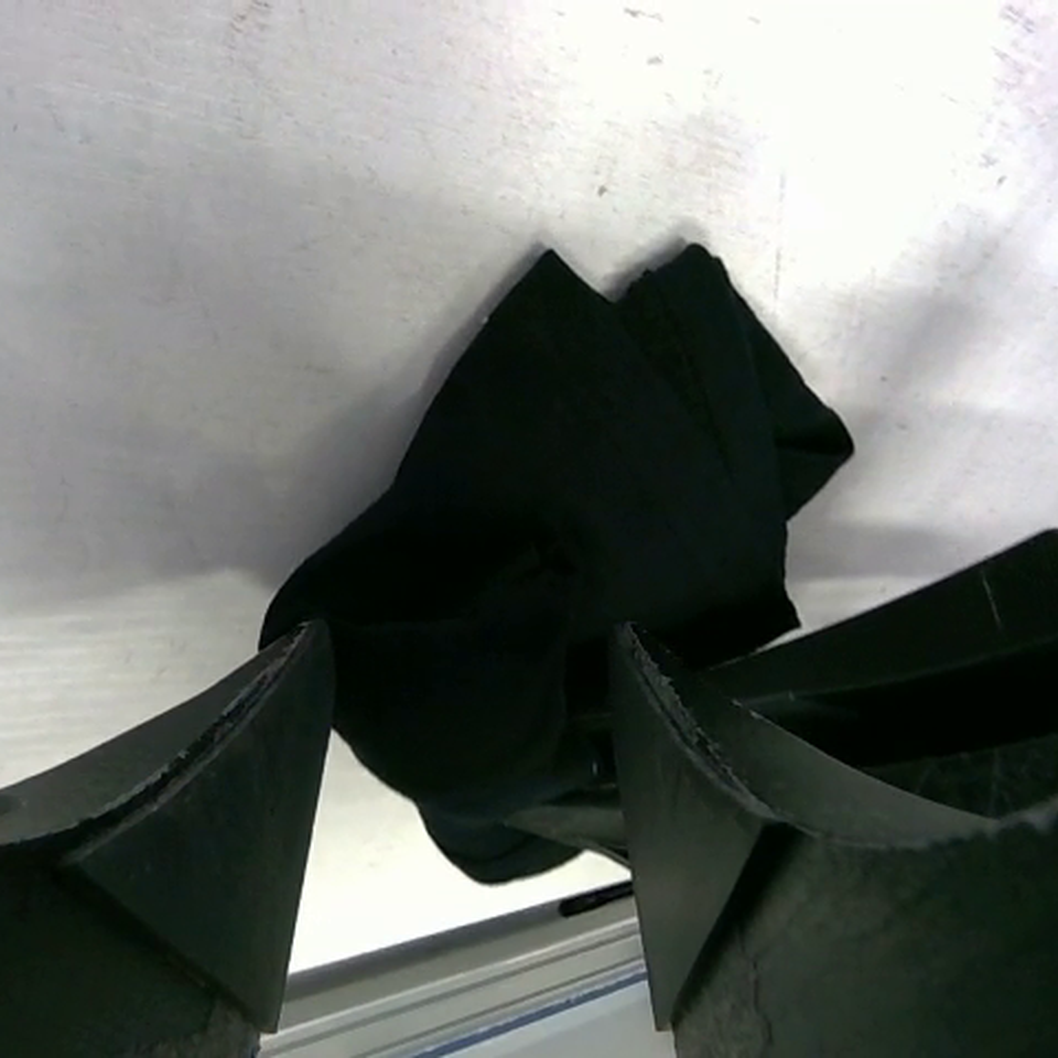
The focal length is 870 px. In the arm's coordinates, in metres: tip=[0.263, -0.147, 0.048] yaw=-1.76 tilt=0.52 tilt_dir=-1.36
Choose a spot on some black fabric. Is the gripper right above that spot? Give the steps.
Black fabric: pixel (611, 461)
Spot straight below the gripper: (433, 578)
Gap right in the picture: about 0.040 m
Gap up in the picture: about 0.012 m
Picture right, in the arm's axes = (cos(yaw), sin(yaw)) = (cos(-1.76), sin(-1.76)) = (-0.188, -0.982)
Picture up, in the arm's axes = (-sin(yaw), cos(yaw)) = (0.982, -0.188)
Move = gap right * picture right + gap up * picture up = 0.040 * (-0.188, -0.982) + 0.012 * (0.982, -0.188) = (0.004, -0.042) m
Target = tip + move = (0.263, -0.147) + (0.004, -0.042) = (0.267, -0.189) m
Distance to move = sqrt(0.004^2 + (-0.042)^2) = 0.042 m
Lined up (within 0.02 m)? 0.042 >= 0.02, so no
